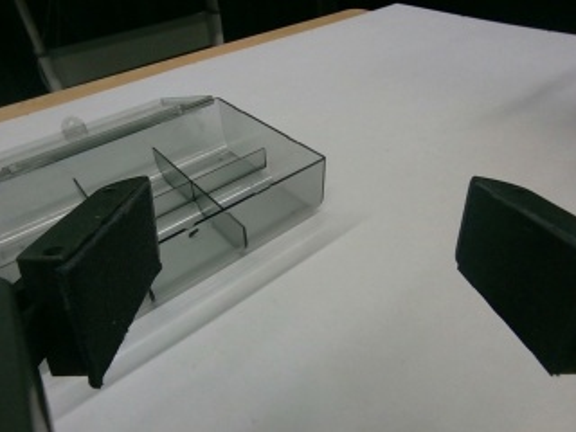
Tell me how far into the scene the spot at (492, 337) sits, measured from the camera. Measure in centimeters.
Approx. 18.5 centimeters
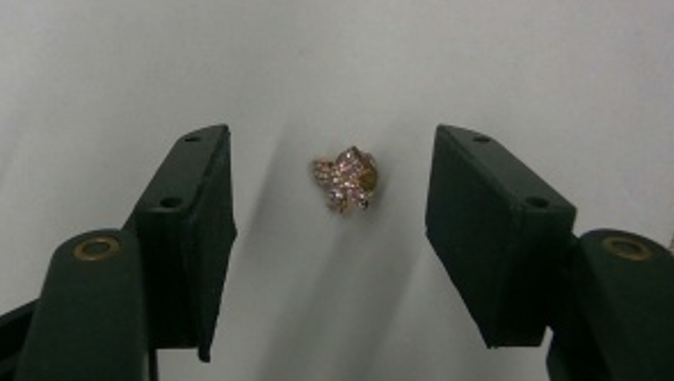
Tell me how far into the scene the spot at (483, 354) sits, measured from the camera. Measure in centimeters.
Approx. 11.9 centimeters
